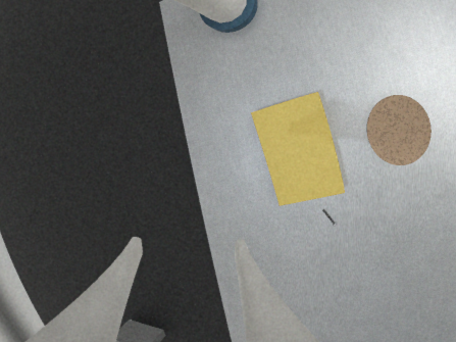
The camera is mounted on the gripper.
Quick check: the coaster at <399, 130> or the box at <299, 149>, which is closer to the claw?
The box
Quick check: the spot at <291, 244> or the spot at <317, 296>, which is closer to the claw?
The spot at <291, 244>
